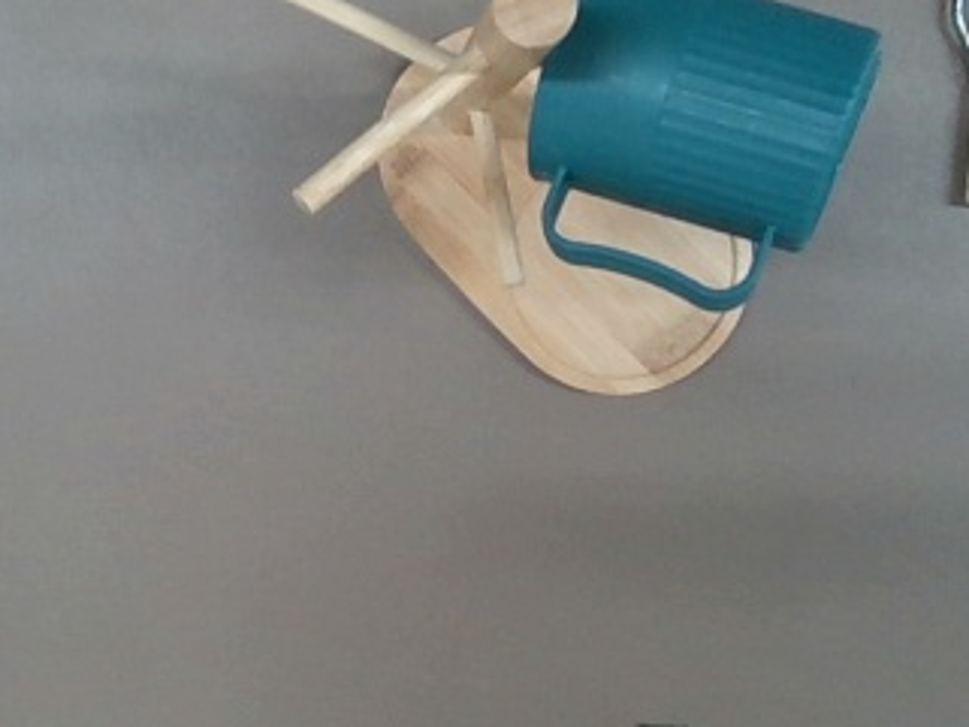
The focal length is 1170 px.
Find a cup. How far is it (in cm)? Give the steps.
Location: (695, 101)
Opposite edges: (537, 84), (831, 184)
Apparent span = sqrt((831 - 537)^2 + (184 - 84)^2) = 311 px
True span: about 9.7 cm
Depth = focal length * true span / apparent span = 1170 * 9.7 / 311 = 36.5 cm
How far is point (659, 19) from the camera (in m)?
0.37
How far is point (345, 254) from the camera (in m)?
0.62
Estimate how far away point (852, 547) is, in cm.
63.7
